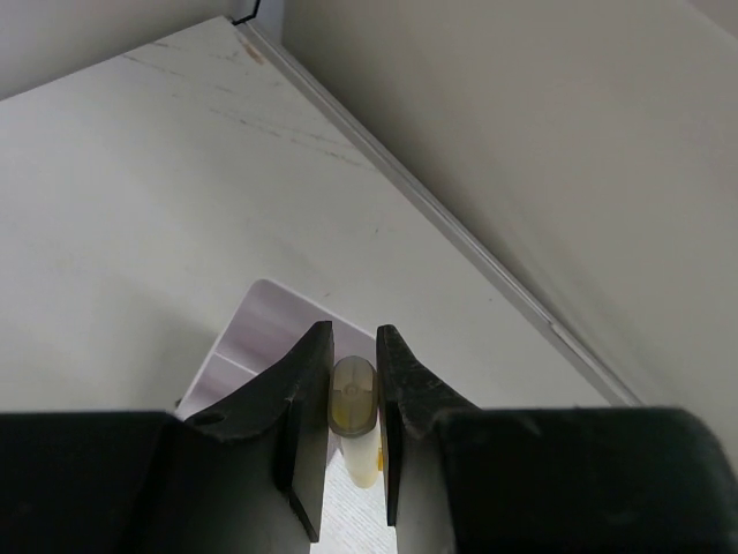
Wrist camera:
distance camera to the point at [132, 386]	33 cm
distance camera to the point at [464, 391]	45 cm
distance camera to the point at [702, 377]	47 cm
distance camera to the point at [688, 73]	32 cm
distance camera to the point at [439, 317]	47 cm
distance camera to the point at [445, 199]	55 cm
